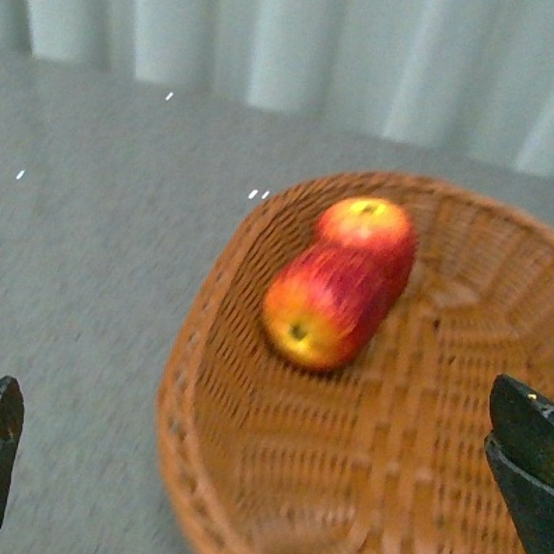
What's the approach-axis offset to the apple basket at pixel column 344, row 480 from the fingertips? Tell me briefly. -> Still 4.5 in.
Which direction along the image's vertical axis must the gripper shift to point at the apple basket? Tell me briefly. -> Looks like down.
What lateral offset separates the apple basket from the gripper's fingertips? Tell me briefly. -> 2.6 in to the right.
